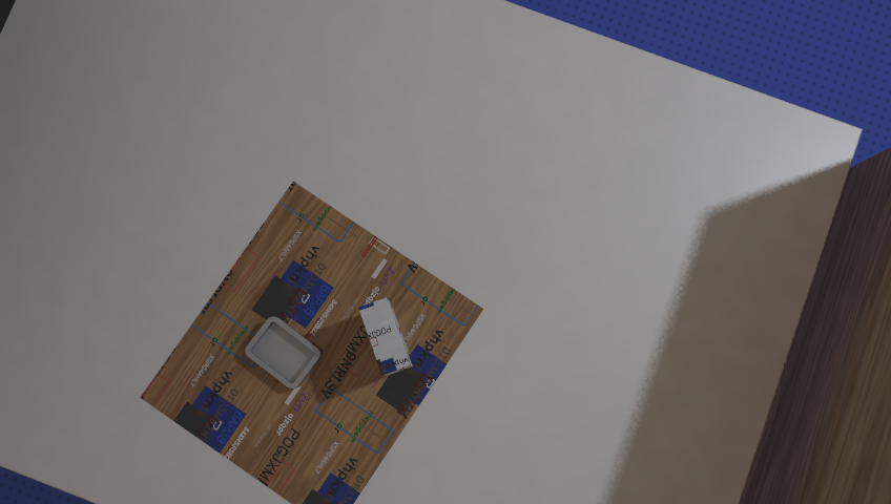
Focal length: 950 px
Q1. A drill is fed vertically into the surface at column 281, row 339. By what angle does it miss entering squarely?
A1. 0 deg

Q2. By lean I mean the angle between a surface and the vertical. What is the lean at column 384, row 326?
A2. 90 deg

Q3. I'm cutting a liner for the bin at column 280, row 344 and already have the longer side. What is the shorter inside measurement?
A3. 2 inches

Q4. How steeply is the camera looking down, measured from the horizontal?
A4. 83 deg

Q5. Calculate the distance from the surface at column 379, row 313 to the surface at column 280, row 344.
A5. 6 inches

